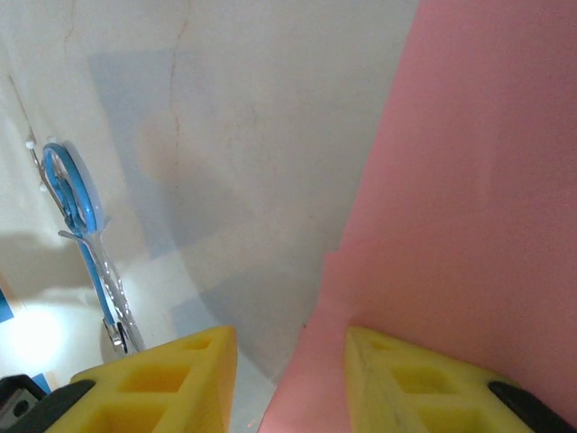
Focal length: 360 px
Query: From the point at 177,54, how far is the point at 466,75 (cm)? A rough figure will do. Number only.
Result: 10
Query: Would you say the point at 177,54 or the point at 407,139 is farther from the camera?
Result: point at 177,54
Query: please estimate depth for the point at 178,129
Answer in cm. A rough figure will do. Number only.
Result: 14
